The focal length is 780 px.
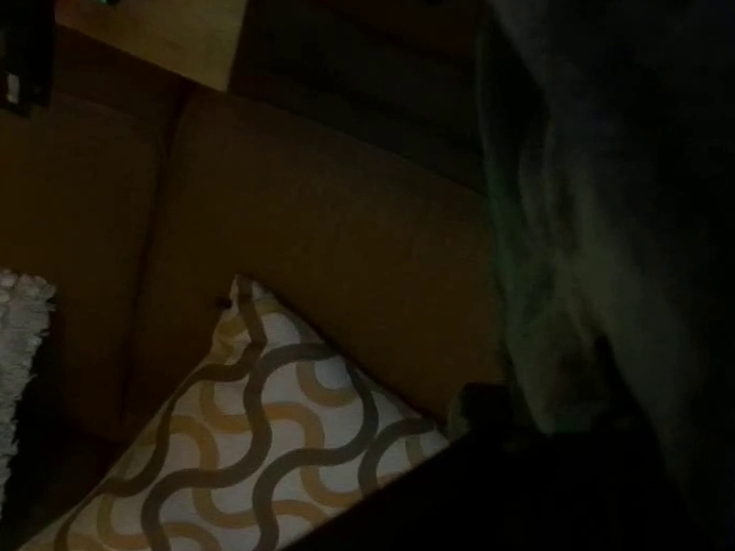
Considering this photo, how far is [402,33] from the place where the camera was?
1.221 m

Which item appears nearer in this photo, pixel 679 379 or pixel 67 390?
pixel 679 379

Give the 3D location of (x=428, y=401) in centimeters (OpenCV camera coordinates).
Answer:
(8.1, 16.6, 101.9)

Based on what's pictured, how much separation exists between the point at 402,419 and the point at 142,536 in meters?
0.337

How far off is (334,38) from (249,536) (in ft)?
2.161

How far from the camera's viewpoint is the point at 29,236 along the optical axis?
1.008 metres

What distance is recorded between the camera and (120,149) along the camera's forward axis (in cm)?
90.3

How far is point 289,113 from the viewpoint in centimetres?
86.7

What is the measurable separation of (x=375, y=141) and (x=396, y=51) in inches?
12.46

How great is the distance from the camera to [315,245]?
2.988 feet

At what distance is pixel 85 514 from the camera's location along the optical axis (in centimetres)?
101.3

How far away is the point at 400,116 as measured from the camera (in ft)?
3.185

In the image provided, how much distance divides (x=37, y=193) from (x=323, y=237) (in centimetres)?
33.1

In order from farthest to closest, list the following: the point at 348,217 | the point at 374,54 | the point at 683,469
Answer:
1. the point at 374,54
2. the point at 348,217
3. the point at 683,469

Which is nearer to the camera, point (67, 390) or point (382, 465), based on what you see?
point (382, 465)

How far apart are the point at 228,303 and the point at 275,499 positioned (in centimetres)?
24.3

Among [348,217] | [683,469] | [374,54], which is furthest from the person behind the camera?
[374,54]

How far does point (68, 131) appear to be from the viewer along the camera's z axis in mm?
905

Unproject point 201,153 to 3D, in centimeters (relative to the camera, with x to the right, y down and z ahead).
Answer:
(-17.4, -13.0, 88.0)

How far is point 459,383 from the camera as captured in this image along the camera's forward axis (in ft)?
3.246

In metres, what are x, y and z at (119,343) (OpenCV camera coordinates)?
(-0.320, 0.091, 1.087)

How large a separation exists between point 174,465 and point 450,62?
0.700 m

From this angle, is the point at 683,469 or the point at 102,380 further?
the point at 102,380
